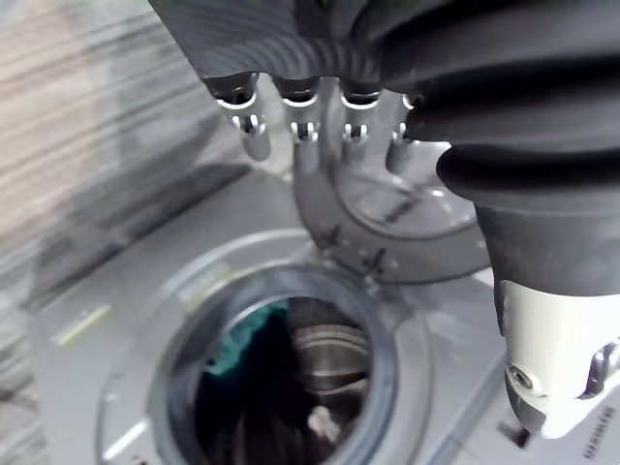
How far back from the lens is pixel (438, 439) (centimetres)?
27.6 cm

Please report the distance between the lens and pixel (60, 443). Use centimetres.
34.4 cm

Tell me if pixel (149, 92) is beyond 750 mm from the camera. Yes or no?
No

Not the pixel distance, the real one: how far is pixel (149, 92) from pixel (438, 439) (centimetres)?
70.0 cm

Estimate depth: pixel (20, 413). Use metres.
0.639 m

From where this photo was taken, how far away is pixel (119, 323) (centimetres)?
45.1 cm

